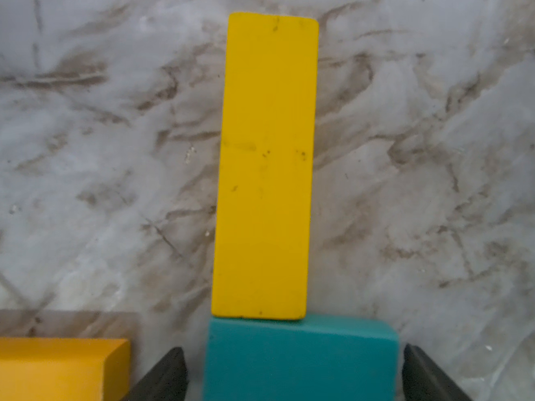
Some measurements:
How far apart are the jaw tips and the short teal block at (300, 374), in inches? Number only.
0.4

